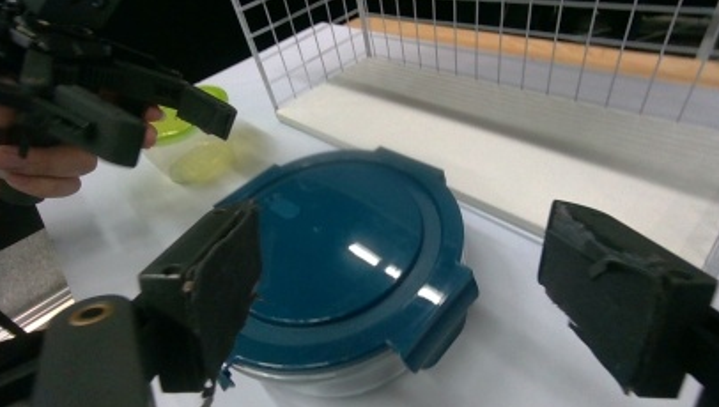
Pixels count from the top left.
Estimate depth: the dark teal clip lid at 349,259.
Answer:
185 mm
How far from the camera would you say pixel 583,176 is?
Answer:
270 mm
Estimate the distance from the camera to the small yellow-green lidded tub at 188,142.
Answer:
348 mm
Tell me which of pixel 275,188 and pixel 224,315 is more distant from the lens.
Answer:
pixel 275,188
